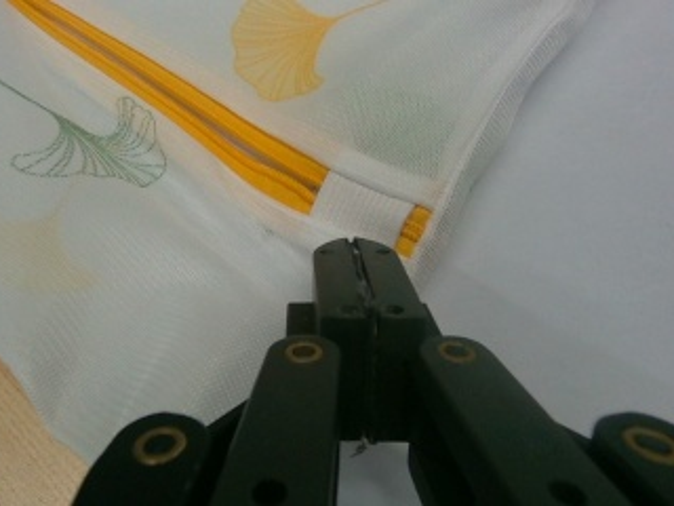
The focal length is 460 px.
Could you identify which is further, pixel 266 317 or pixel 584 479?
pixel 266 317

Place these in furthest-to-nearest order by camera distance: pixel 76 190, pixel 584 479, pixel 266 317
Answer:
pixel 76 190 → pixel 266 317 → pixel 584 479

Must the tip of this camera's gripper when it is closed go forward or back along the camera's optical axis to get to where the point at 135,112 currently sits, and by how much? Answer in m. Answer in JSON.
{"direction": "forward", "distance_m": 0.033}

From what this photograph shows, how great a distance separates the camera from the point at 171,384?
0.096m

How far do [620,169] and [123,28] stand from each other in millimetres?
167

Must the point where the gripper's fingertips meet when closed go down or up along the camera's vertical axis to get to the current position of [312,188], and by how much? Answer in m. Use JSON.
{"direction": "up", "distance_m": 0.021}

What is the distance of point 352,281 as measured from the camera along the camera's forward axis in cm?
8.2

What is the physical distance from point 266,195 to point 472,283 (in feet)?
0.168

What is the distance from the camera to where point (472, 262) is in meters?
0.102

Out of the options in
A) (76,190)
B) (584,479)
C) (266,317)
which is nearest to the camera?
(584,479)

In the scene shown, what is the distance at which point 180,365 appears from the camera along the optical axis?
97 mm

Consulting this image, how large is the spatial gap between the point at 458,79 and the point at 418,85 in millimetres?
19

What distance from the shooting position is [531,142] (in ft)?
0.394

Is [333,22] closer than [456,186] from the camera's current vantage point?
No

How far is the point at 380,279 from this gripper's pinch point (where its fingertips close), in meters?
0.031

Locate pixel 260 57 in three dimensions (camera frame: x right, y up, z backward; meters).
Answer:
(-0.023, 0.058, -0.135)

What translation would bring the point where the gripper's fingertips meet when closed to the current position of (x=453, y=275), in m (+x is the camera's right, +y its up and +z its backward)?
(0.023, 0.002, 0.011)

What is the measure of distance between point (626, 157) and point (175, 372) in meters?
0.130

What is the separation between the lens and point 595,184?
131mm

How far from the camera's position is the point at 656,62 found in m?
0.130

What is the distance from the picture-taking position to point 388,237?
100mm

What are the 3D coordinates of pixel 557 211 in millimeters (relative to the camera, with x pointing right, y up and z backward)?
(56, 11, -120)

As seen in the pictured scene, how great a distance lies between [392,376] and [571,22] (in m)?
0.123

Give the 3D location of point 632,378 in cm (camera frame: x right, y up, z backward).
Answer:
(7.4, -3.1, -11.8)

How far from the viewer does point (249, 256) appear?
103mm

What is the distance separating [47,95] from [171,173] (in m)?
0.064
